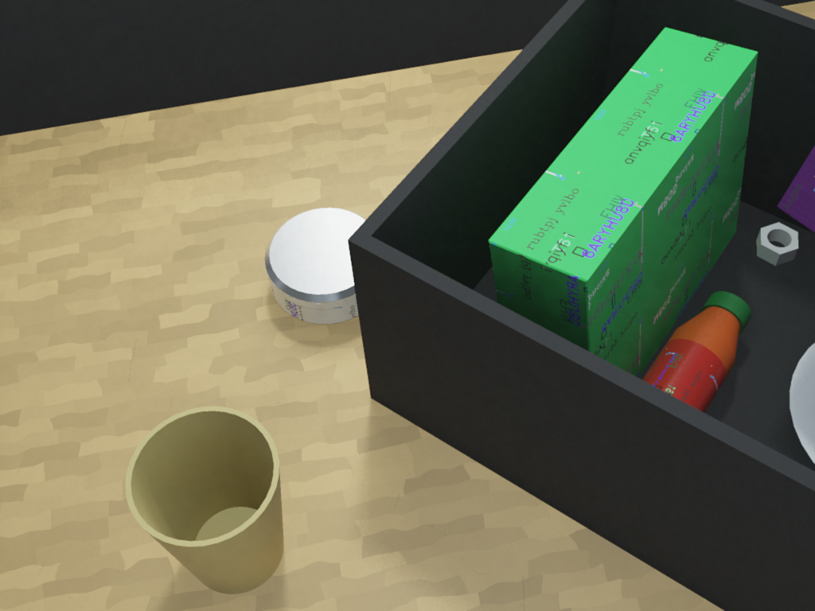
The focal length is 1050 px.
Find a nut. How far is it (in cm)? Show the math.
Pixel: (779, 236)
Opposite edges: (758, 234), (796, 253)
Span in pixels = sqrt((796 - 758)^2 + (253 - 234)^2) = 42 px
True span ≈ 2.9 cm
Distance = focal length * true span / span in pixels = 1050 * 2.9 / 42 = 72.5 cm
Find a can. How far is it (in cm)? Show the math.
Pixel: (314, 266)
Opposite edges: (308, 322), (317, 209)
Span in pixels = sqrt((317 - 308)^2 + (322 - 209)^2) = 113 px
True span ≈ 8.5 cm
Distance = focal length * true span / span in pixels = 1050 * 8.5 / 113 = 79.0 cm
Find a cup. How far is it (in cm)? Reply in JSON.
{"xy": [211, 496], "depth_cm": 64.2}
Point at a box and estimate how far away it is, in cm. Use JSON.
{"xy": [634, 204], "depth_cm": 57.2}
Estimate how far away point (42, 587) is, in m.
0.64
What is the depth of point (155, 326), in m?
0.75
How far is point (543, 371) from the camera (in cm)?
54.0
